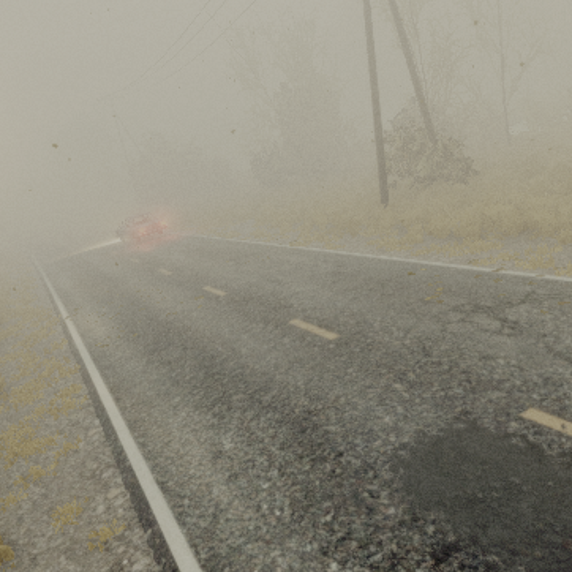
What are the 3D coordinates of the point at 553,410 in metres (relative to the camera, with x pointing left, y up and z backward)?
(-2.72, -1.27, -5.35)

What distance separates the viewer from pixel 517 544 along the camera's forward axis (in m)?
3.98

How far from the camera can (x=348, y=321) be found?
9013 millimetres

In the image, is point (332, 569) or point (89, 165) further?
point (89, 165)

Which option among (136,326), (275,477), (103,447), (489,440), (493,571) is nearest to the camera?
(493,571)

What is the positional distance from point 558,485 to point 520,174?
50.4 ft

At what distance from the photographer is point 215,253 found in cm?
1868

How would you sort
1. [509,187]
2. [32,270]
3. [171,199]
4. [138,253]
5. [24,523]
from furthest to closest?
[171,199] > [32,270] > [138,253] > [509,187] > [24,523]

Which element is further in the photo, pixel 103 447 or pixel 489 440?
pixel 103 447

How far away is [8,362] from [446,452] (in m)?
12.1

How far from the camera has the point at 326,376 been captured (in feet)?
23.9

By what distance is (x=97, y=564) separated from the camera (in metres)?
5.21

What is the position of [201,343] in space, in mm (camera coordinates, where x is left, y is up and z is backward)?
(1698, -1144, -9937)

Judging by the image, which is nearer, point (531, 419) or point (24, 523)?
point (531, 419)

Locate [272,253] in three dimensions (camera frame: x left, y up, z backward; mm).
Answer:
(471, 1039, -16236)

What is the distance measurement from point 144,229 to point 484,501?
24904 millimetres

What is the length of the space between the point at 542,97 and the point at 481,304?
34294 mm

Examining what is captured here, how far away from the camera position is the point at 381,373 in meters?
6.96

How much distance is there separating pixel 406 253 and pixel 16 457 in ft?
31.7

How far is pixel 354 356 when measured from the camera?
7.65m

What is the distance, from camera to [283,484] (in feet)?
17.6

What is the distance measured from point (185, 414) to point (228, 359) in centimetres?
162
